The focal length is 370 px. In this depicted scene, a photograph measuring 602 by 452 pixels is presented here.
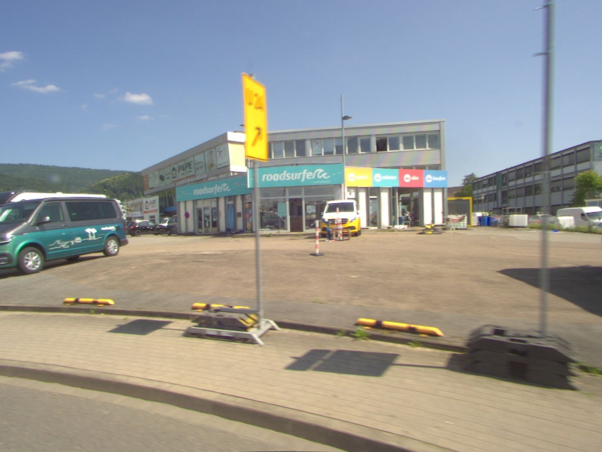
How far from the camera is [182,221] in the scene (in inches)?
1292

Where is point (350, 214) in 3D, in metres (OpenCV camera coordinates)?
(2.46, -0.53, 18.68)

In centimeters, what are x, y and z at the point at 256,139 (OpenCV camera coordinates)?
(-54, -100, 443)

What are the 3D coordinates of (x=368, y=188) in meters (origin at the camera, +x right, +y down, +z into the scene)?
(4.93, -2.66, 27.63)

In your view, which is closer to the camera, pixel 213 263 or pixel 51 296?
pixel 51 296

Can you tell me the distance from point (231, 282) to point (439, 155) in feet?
125

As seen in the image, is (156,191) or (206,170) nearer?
(206,170)

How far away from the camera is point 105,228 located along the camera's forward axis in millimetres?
11914

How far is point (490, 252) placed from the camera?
10.9 meters

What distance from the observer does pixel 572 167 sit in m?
55.7

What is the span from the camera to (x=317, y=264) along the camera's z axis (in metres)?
8.97

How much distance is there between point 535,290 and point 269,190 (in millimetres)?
22954

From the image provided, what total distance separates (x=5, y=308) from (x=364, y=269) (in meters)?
6.97

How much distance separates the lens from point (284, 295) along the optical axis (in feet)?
20.3

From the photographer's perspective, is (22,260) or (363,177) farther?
(363,177)

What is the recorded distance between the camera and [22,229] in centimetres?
907

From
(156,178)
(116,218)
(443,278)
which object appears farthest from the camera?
(156,178)

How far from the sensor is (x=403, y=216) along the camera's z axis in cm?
3564

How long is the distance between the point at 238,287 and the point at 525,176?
7566 cm

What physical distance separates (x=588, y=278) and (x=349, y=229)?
9476mm

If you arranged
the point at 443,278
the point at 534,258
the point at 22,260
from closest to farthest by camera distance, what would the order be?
the point at 443,278 < the point at 22,260 < the point at 534,258

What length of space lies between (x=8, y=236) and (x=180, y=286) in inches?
204

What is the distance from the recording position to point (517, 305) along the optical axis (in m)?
5.47
